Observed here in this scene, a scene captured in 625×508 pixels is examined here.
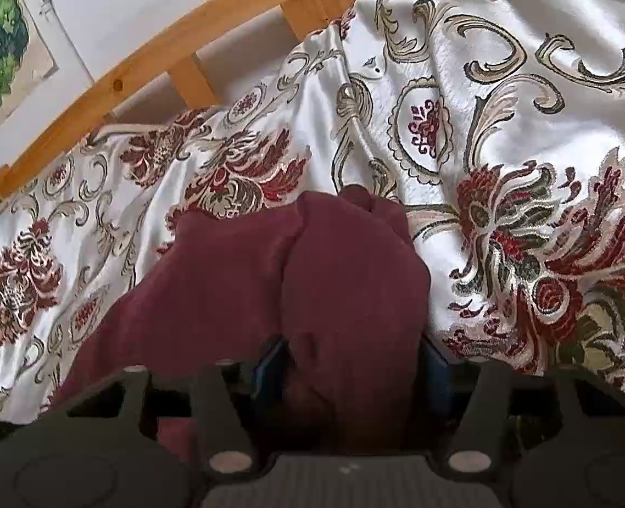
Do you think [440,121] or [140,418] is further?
[440,121]

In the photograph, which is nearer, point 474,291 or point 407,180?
point 474,291

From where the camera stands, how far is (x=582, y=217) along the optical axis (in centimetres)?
12.0

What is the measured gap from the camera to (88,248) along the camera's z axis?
47.6cm

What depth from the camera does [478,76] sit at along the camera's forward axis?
0.208 meters

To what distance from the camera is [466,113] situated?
0.671ft

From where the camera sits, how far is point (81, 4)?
20.25 inches

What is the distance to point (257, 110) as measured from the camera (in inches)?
16.93

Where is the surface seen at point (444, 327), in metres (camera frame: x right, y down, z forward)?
(0.054, 0.031, 0.161)

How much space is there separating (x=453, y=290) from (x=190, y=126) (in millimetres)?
456

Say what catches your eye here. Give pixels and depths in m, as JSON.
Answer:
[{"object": "wooden bed rail", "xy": [138, 68], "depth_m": 0.521}]

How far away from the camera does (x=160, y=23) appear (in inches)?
21.27

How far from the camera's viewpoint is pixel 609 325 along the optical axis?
0.093 m

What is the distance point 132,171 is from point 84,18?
12.30 inches

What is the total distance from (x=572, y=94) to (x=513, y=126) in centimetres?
4.1

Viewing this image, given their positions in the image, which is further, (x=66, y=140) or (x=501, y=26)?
(x=66, y=140)

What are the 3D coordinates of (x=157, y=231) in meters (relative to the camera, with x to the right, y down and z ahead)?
(-0.150, -0.021, 0.374)

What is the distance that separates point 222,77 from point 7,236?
1.329ft
